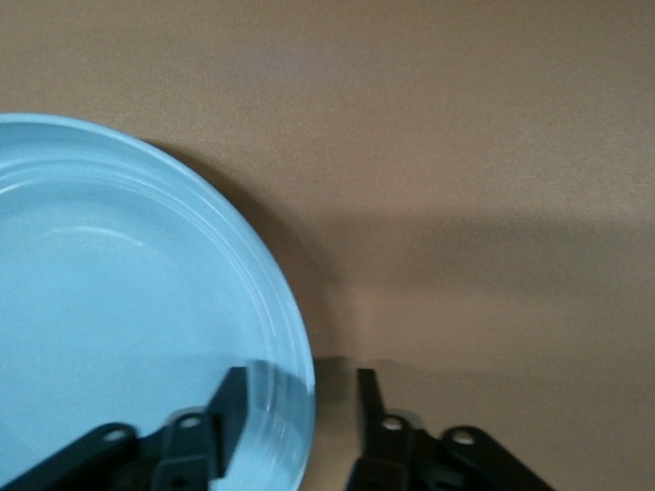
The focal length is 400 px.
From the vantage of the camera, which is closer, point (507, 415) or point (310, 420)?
point (310, 420)

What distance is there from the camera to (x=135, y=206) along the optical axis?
0.494ft

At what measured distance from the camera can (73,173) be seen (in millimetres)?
147

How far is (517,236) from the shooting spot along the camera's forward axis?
0.515ft

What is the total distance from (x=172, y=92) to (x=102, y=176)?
4.2 centimetres

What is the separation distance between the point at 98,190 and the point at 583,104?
188 millimetres

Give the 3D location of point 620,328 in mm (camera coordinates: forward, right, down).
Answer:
(160, 119, 33)

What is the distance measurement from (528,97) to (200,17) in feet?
0.426

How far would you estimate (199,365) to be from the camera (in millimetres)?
161

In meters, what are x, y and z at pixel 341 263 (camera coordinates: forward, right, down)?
(0.161, 0.005, 0.007)

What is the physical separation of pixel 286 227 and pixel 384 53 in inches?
3.03

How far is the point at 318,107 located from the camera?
0.154m

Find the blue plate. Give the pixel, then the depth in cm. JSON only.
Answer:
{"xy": [123, 307], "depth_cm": 16.0}

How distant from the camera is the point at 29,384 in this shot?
0.165m

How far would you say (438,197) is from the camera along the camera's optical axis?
0.513 feet

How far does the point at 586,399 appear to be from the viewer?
16.4 centimetres
